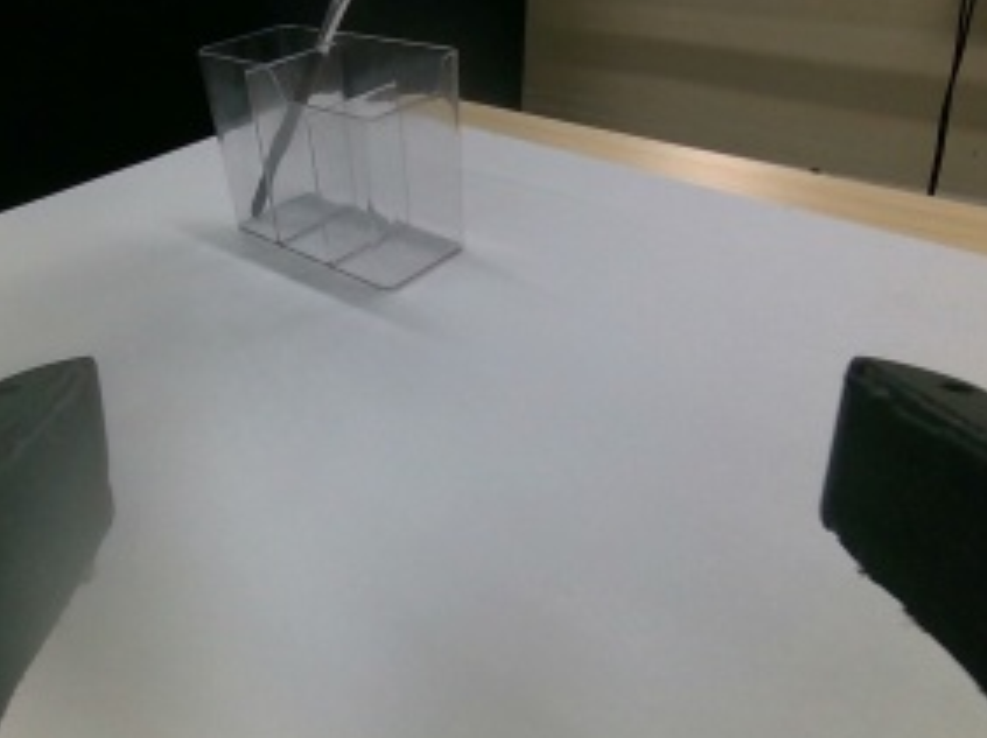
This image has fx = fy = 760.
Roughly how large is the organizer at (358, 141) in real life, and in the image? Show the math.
Real size ≈ 11.5 cm
Edge pixels: (330, 43), (330, 264)
Apparent size = 264 - 43 = 221 px
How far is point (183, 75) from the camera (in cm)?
85.0
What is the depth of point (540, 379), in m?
0.299
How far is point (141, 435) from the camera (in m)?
0.293
